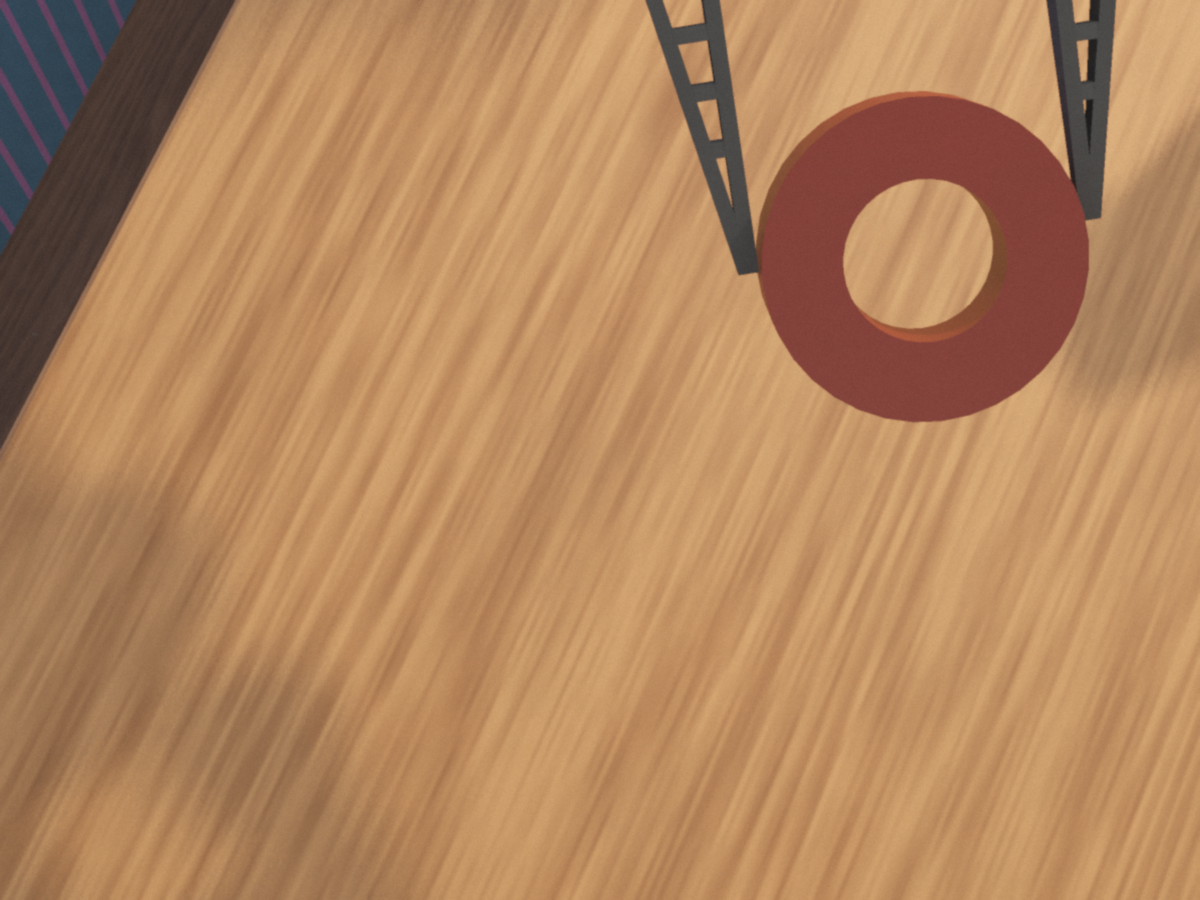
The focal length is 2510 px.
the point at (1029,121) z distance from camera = 696 mm
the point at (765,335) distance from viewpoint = 680 mm
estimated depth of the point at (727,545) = 665 mm
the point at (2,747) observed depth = 651 mm
